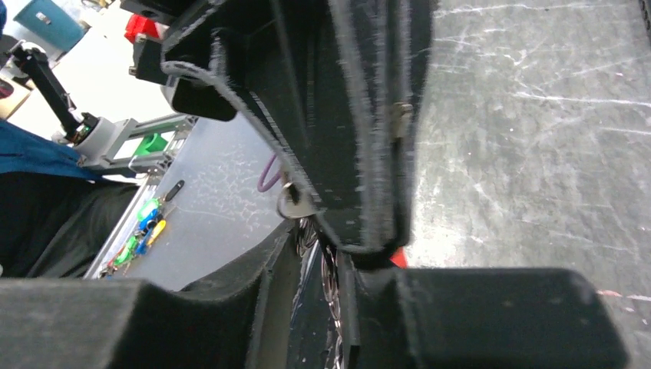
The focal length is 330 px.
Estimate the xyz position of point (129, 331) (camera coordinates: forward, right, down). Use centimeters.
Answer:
(3.1, -1.9, 1.4)

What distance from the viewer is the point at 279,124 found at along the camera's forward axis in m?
0.106

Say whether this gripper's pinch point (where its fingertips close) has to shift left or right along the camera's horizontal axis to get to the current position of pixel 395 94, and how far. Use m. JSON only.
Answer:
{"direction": "right", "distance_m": 0.022}

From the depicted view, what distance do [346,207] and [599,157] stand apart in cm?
28.4

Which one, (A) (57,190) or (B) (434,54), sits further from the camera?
(A) (57,190)

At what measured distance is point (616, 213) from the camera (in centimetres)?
24.2

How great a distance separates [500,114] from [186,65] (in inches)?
12.40

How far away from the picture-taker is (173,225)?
55.1cm

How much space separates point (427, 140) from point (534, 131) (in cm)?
10.3

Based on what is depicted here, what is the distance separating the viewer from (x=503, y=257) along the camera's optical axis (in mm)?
266

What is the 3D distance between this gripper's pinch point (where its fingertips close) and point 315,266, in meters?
0.218

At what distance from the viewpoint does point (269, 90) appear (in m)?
0.110

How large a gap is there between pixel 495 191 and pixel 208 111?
9.80 inches

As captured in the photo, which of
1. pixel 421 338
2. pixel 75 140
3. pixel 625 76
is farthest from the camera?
pixel 75 140

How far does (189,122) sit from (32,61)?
291 mm

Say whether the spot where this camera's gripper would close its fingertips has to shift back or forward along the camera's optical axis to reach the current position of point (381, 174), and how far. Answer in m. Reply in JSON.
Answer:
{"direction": "back", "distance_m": 0.068}

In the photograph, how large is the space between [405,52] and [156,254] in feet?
1.805

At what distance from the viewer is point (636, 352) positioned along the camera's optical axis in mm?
200

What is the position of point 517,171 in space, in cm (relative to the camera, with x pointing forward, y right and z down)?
(29.8, 16.8, -1.1)

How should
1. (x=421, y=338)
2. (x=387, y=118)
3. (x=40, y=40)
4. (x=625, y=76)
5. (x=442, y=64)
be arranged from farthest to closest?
(x=40, y=40) → (x=442, y=64) → (x=625, y=76) → (x=387, y=118) → (x=421, y=338)

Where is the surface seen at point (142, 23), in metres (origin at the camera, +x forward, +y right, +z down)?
(0.174, -0.100, -0.084)

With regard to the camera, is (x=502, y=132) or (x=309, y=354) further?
(x=502, y=132)

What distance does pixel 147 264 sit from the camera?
1.732ft

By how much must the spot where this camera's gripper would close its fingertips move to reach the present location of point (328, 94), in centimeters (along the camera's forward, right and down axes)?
(-5.7, 0.5, -4.3)

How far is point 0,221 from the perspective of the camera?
29.53 inches

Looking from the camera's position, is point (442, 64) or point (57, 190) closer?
point (442, 64)

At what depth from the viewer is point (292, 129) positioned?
0.332 ft
